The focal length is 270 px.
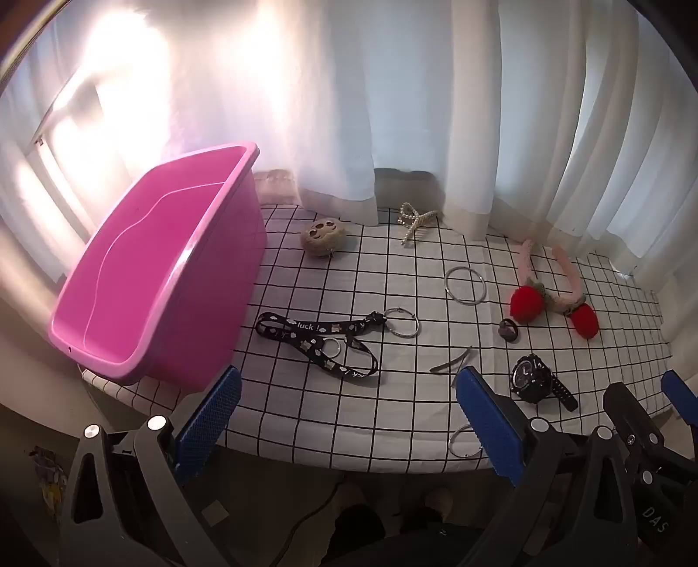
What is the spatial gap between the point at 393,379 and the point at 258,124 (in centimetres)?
44.6

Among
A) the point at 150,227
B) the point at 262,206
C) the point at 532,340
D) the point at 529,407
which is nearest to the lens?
the point at 529,407

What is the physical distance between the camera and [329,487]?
0.807 metres

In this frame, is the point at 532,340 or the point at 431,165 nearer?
the point at 532,340

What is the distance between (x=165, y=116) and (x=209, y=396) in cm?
43.9

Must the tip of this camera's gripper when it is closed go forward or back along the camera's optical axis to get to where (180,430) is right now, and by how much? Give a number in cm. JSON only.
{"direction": "back", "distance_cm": 6.8}

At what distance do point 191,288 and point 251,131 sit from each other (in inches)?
12.33

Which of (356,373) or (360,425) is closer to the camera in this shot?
(360,425)

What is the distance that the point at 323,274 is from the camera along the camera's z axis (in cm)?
41.6

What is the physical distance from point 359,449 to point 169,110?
55.0 cm

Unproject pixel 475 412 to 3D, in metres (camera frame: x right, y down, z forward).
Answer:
(0.049, 0.047, 0.087)

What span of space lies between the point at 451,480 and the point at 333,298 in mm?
928

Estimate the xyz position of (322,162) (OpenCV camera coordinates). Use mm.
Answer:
(-40, -195, 371)

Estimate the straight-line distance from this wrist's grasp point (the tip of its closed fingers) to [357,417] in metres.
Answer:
0.204

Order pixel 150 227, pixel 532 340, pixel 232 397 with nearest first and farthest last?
pixel 232 397 < pixel 532 340 < pixel 150 227

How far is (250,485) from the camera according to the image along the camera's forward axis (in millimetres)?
802

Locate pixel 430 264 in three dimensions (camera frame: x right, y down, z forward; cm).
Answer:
(13.2, -4.4, 41.8)

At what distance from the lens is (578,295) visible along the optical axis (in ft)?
1.104

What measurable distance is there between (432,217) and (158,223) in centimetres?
51.6

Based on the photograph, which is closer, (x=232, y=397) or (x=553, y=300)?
(x=232, y=397)

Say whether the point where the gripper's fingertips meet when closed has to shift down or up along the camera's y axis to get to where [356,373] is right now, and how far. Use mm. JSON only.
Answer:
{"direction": "down", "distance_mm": 68}

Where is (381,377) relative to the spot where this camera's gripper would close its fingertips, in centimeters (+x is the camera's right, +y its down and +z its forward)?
(4.1, 7.3, 19.5)

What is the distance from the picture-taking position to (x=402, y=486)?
798mm

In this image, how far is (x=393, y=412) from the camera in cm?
29.9

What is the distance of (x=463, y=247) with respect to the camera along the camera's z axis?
0.436 metres

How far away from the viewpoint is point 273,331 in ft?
1.196

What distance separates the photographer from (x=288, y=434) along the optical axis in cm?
28.5
